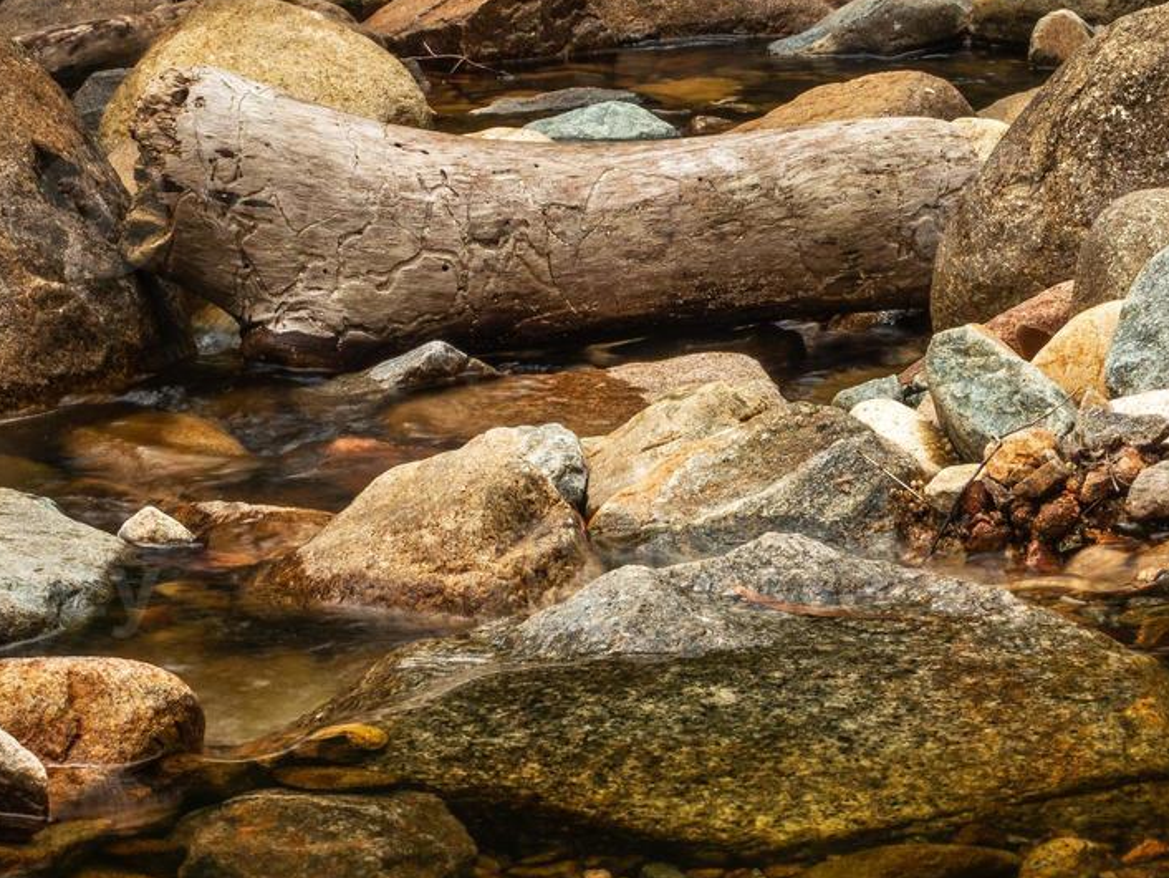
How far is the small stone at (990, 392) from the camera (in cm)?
434.8
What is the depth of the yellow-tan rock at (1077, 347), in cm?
473.0
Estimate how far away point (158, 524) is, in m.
4.36
